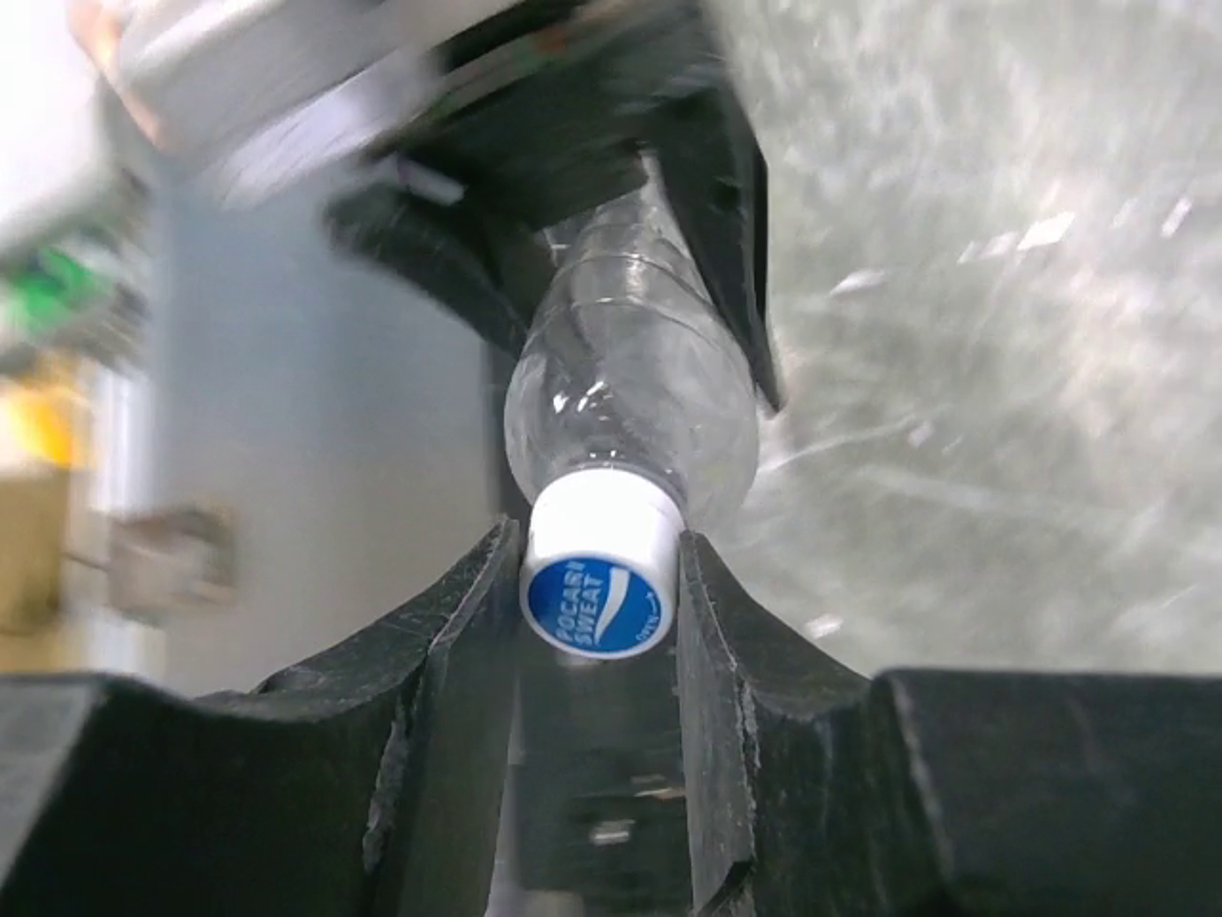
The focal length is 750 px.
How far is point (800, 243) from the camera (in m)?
0.407
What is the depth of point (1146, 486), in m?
0.322
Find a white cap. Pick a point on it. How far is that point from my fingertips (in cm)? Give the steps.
Where the fingertips would meet: at (598, 548), depth: about 14.9 cm
White cap: at (600, 572), depth: about 13.0 cm
Ahead = object depth - fingertip depth = 13.0 - 14.9 = -1.9 cm
Right of the fingertips: about 0.1 cm
Down from the fingertips: about 0.2 cm
Total distance = sqrt(ahead^2 + right^2 + down^2) = sqrt((-1.9)^2 + 0.1^2 + 0.2^2) = 1.9 cm
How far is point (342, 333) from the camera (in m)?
0.549
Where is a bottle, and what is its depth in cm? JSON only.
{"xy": [631, 405], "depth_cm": 15.9}
